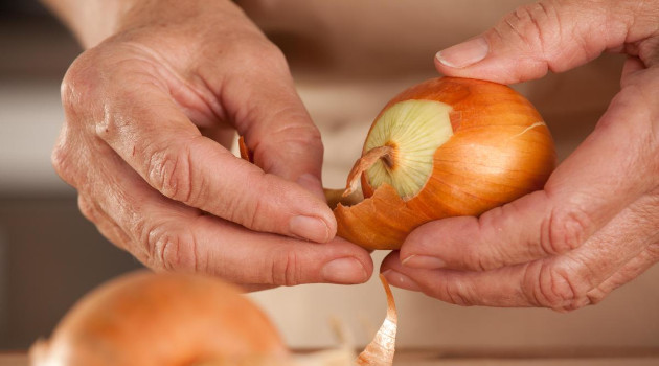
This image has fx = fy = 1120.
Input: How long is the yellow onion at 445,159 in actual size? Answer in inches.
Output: around 3 in
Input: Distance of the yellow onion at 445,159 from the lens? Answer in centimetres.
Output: around 33 cm
